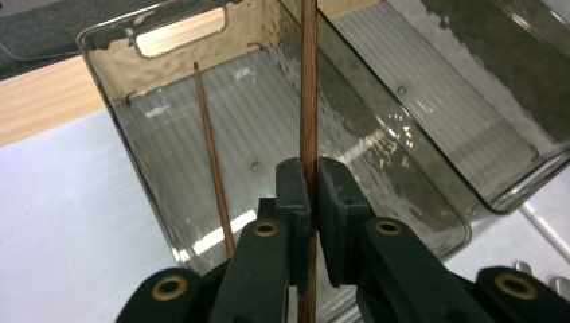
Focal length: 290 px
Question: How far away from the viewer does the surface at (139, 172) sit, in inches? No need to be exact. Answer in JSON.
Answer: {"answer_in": 7}

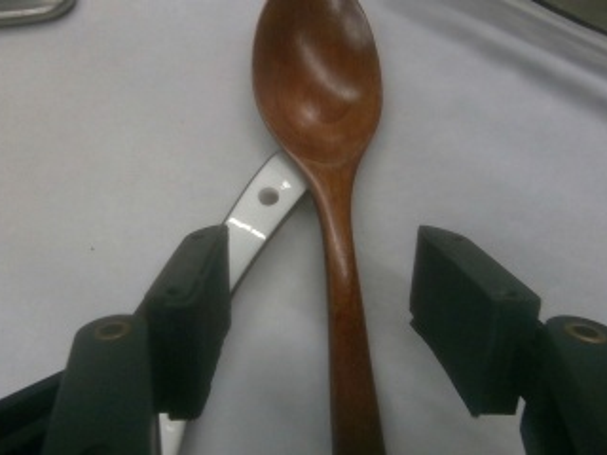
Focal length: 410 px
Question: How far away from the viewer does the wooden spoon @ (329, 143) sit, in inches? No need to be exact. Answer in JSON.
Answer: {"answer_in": 5}

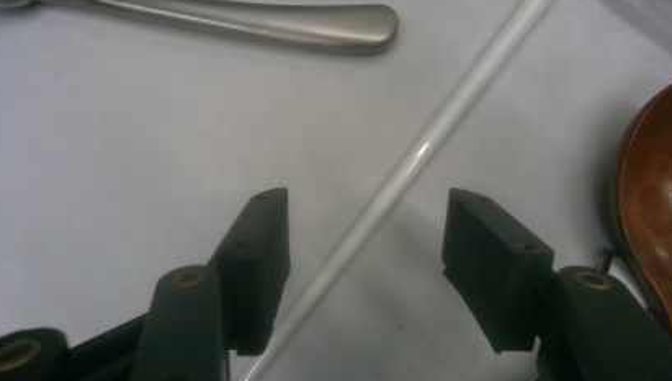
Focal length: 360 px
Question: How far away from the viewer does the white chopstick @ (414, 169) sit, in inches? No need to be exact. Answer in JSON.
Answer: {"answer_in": 5}

